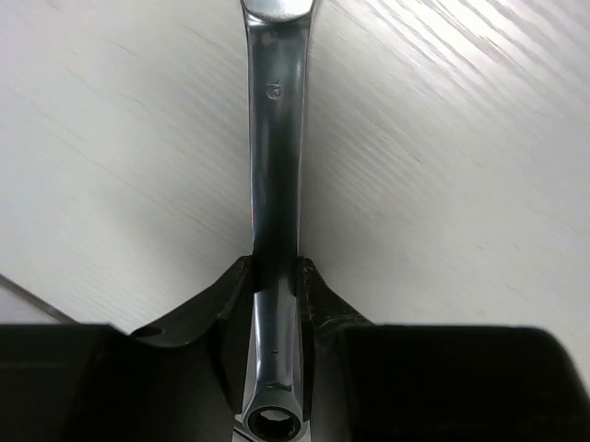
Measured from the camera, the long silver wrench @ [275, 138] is 0.124 m away.
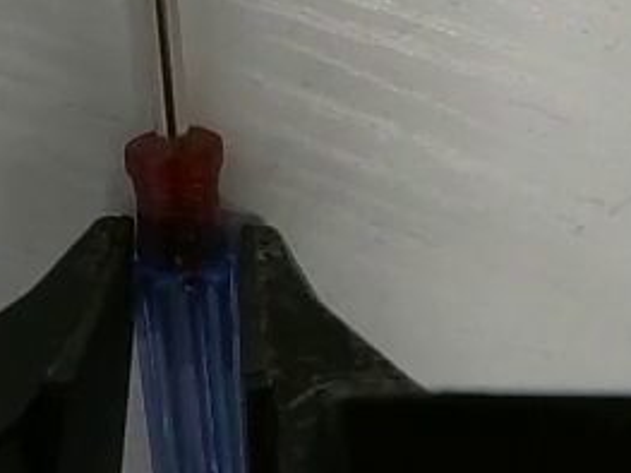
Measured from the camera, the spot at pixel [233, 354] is 0.153 m away.
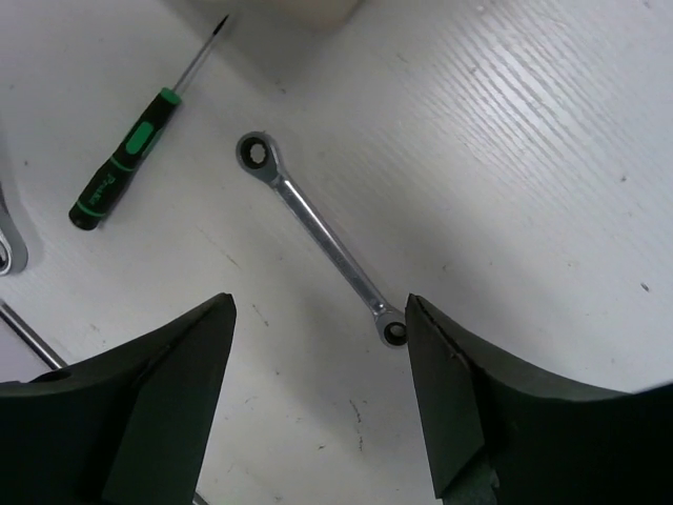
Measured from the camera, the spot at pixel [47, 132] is 0.247 m away.
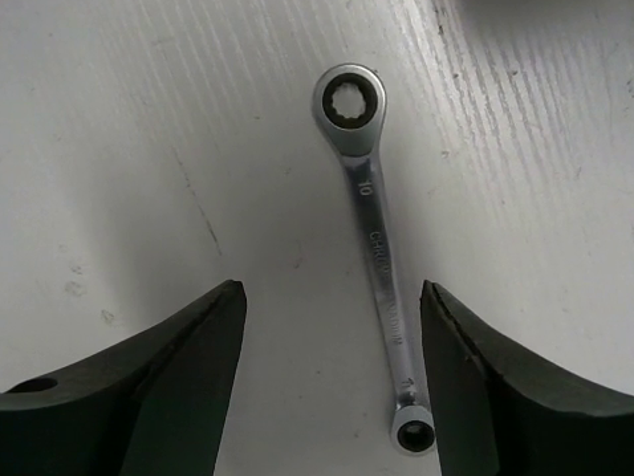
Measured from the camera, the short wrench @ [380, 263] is 0.172 m away.
